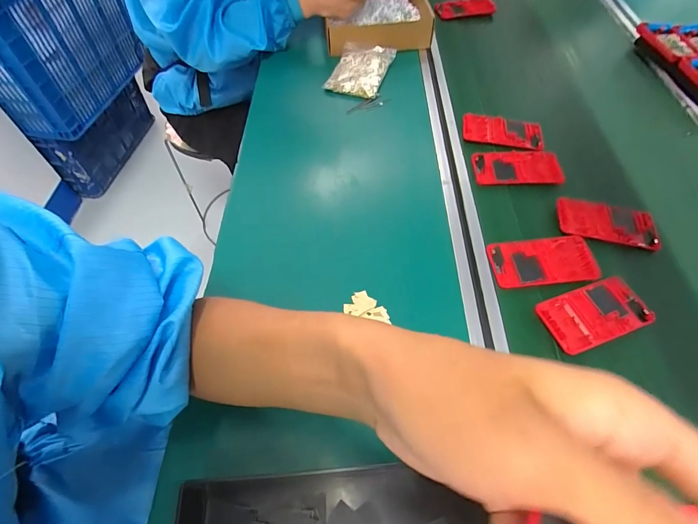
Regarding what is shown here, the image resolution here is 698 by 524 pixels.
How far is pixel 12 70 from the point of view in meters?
1.001

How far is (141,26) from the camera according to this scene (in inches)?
28.44

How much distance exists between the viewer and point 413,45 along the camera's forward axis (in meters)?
0.728

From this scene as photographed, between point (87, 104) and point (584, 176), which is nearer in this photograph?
point (584, 176)

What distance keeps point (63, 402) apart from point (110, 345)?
5.7 centimetres

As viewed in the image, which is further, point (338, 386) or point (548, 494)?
point (338, 386)

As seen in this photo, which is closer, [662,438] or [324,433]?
[662,438]

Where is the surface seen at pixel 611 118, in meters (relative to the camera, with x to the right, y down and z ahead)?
(0.565, -0.308, 0.782)

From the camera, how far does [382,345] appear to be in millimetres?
161

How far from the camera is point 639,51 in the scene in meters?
0.711

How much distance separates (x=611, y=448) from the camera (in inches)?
4.75

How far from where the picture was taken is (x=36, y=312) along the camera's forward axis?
213 mm

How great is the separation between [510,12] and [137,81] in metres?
1.434

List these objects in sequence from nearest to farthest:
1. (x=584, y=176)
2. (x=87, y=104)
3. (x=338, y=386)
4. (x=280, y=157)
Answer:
(x=338, y=386), (x=584, y=176), (x=280, y=157), (x=87, y=104)

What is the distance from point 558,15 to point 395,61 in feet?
2.572

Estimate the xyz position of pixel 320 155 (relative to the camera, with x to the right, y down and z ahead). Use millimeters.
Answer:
(-64, -237, 808)

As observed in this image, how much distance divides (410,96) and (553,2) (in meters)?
0.743

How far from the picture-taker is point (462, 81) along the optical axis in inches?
47.11

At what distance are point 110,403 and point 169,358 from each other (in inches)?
2.38

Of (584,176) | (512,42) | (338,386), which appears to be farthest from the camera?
(512,42)

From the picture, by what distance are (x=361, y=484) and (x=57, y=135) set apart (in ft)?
4.702

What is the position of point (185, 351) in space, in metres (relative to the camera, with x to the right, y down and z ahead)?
(-0.119, 0.065, 0.265)

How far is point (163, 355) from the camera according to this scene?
251mm
